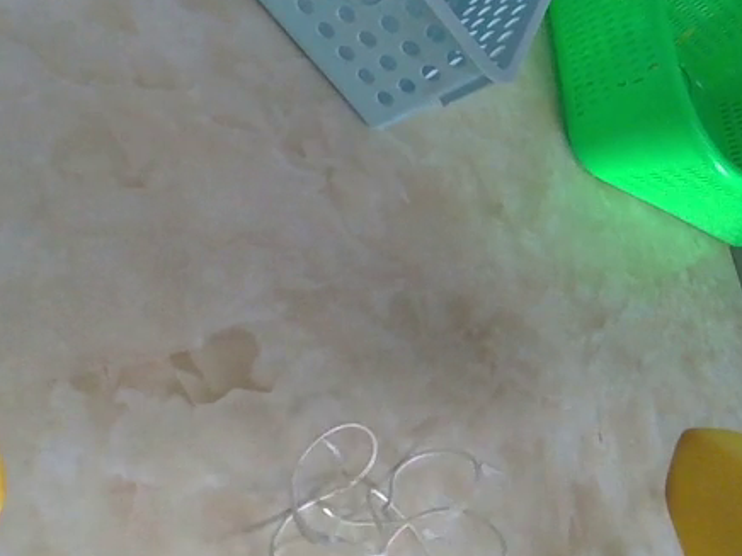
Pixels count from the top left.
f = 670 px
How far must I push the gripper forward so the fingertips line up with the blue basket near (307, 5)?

To be level with the blue basket near (307, 5), the gripper must still advance 25.6 cm.

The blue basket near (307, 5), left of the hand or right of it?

With the gripper as reference, the blue basket near (307, 5) sits to the left.

